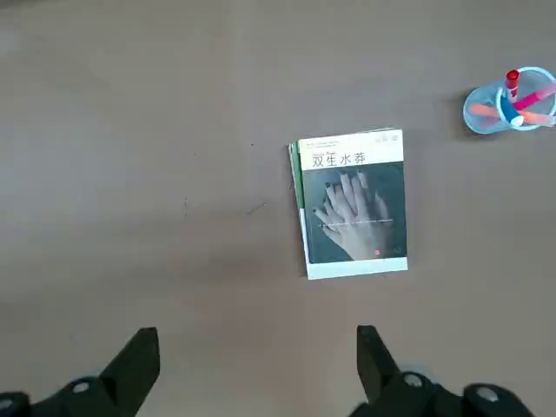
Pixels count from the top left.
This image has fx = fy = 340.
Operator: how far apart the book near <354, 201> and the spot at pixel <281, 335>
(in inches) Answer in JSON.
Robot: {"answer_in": 11.6}
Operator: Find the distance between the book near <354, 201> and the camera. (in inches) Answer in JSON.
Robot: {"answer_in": 21.9}
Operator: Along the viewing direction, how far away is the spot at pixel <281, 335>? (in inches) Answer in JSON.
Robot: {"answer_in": 25.3}
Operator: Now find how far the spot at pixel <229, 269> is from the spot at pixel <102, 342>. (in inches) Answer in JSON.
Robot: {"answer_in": 11.7}
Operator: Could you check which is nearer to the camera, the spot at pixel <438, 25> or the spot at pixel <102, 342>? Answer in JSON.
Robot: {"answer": "spot at pixel <438, 25>"}
